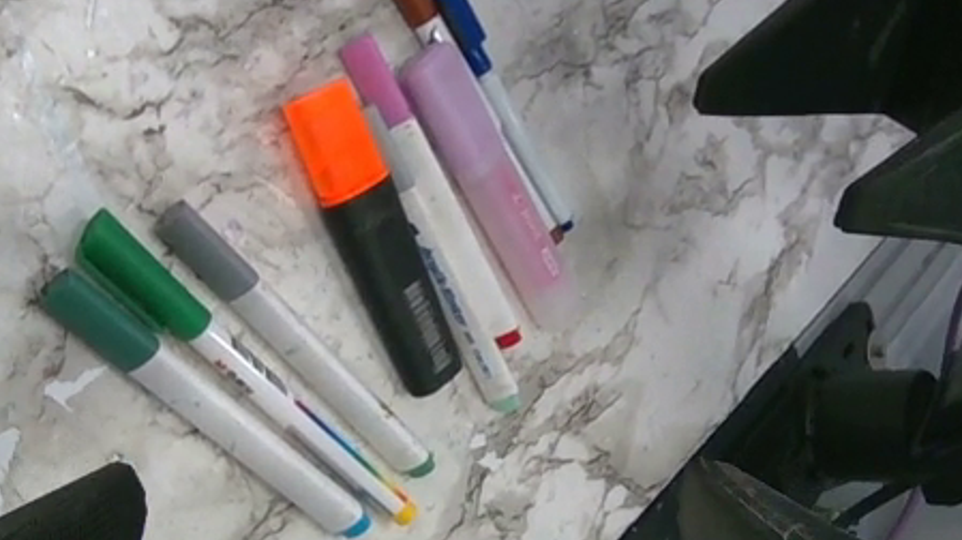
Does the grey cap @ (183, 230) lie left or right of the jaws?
Left.
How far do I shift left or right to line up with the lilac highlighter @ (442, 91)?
Right by 0.5 cm.
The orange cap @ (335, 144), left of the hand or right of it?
Left.
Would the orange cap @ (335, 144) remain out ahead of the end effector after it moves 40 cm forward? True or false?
False.
